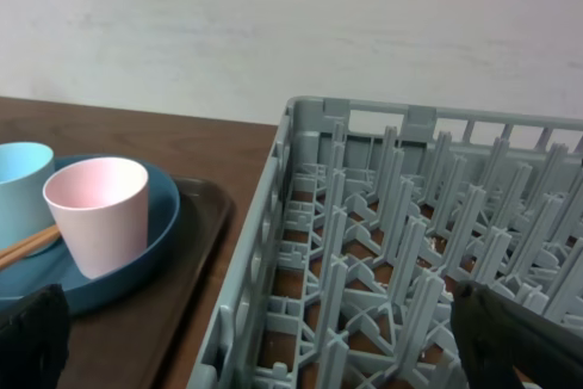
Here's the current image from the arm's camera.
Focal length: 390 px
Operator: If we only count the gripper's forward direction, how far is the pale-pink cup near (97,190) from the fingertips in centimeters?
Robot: 21.7 cm
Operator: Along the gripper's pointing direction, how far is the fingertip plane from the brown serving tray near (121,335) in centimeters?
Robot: 13.6 cm
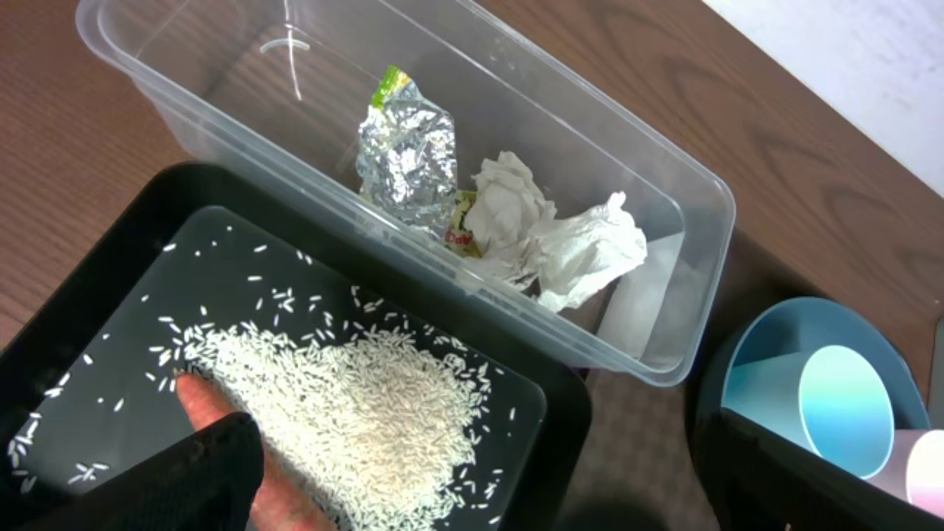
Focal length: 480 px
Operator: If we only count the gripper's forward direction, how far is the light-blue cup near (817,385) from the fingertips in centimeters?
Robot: 17.4 cm
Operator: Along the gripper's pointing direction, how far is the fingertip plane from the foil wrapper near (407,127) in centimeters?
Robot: 22.1 cm
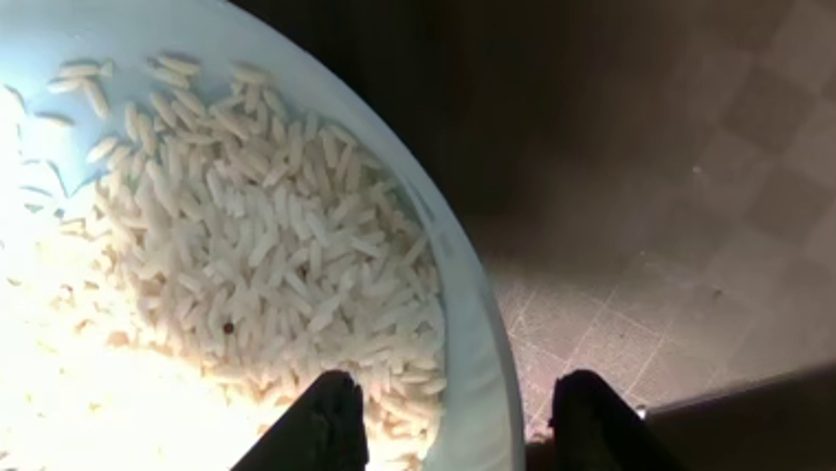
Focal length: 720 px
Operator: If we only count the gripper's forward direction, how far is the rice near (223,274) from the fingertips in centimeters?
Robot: 2.5 cm
